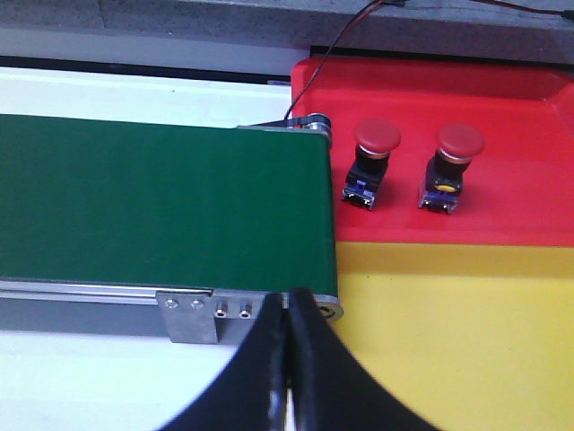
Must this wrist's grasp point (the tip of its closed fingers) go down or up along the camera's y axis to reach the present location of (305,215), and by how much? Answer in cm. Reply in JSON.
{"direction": "up", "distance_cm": 2.5}

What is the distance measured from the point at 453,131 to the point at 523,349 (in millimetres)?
172

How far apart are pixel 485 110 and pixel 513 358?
0.967 feet

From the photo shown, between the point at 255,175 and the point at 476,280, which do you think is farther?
the point at 476,280

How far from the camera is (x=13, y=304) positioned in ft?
1.08

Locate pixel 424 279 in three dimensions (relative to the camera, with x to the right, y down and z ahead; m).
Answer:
(0.113, 0.060, 0.357)

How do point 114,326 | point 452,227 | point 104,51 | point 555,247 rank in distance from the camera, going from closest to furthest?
point 114,326 < point 555,247 < point 452,227 < point 104,51

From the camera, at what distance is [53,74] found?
1.661 ft

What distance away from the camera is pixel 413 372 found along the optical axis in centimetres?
30.9

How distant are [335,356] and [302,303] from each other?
24mm

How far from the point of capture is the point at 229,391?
71mm

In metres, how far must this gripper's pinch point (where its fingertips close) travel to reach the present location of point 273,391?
0.05

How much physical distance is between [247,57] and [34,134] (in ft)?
0.81

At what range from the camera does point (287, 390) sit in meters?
0.09

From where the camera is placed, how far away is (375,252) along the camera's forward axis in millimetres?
348

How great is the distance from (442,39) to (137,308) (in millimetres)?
393

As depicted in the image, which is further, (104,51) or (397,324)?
(104,51)

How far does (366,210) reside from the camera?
15.79 inches

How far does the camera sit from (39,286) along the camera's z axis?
0.27m

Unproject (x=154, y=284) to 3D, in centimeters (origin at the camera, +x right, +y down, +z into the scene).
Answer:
(-7.8, 4.8, 26.8)

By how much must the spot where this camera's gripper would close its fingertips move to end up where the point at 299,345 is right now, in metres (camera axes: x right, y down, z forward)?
(0.000, -0.005, -0.030)

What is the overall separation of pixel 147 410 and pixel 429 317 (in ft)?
0.69

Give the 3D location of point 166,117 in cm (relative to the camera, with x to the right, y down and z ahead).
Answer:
(-12.6, -9.4, 47.3)

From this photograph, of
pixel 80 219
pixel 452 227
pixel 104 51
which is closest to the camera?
pixel 80 219

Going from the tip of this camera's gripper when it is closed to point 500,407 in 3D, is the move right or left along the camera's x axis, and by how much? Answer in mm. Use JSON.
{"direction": "right", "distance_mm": 141}

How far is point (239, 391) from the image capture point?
0.232 ft

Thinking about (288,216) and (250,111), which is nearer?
(288,216)
